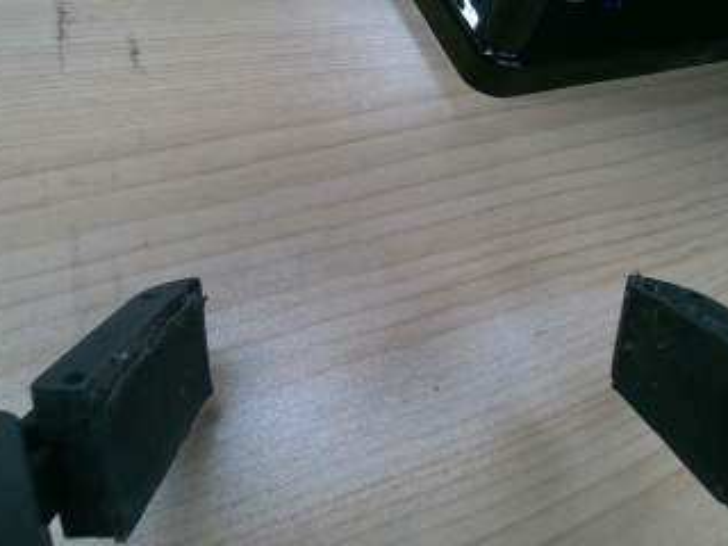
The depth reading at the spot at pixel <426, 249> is 13.6 cm.
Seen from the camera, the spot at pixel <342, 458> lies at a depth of 10.7 cm.
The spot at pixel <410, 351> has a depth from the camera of 12.1 cm.
